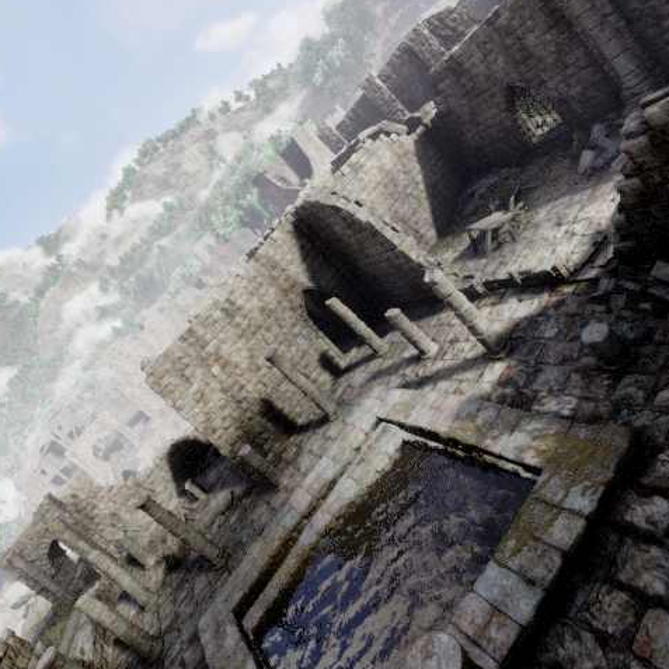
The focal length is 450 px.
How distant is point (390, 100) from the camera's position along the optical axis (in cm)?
3158

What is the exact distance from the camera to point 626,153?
958 cm

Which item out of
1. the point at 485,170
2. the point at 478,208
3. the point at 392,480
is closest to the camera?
the point at 392,480

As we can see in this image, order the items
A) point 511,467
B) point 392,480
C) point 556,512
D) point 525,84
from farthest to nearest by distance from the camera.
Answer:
point 525,84, point 392,480, point 511,467, point 556,512

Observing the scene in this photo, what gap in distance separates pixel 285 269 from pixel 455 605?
15.2 meters

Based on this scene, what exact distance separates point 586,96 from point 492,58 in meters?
4.19

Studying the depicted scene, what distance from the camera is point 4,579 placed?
65031 mm

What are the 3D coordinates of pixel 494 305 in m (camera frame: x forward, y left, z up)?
(16.14, -5.49, 1.11)

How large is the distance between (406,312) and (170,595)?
614 inches

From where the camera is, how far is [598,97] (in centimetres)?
1847

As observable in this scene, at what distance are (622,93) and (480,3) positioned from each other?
78.8ft

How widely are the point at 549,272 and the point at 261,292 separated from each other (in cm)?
1202

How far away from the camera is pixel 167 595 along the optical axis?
1886cm

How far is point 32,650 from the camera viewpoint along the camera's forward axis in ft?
51.0

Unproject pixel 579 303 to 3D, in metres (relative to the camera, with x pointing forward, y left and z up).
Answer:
(12.85, -6.64, 0.92)

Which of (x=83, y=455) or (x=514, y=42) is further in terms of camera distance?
(x=83, y=455)

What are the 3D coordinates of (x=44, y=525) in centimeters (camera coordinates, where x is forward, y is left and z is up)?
(2494, 1643, -1065)

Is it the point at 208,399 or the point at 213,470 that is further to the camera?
the point at 213,470

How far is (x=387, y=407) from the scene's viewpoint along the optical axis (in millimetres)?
15866

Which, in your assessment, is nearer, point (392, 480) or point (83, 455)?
point (392, 480)

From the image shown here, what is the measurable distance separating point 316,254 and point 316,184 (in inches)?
141

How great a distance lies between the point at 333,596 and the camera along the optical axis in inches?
489

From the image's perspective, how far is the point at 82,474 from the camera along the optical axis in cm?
3522
